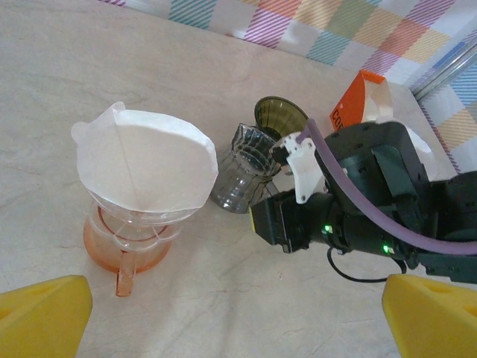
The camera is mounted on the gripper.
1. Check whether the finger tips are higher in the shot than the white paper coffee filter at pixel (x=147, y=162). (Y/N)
N
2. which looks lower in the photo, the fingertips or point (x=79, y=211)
the fingertips
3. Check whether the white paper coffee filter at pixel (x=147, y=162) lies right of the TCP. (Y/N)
N
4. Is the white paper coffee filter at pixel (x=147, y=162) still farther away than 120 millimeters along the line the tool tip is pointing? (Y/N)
Y
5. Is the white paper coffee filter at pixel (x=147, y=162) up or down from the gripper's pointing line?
down
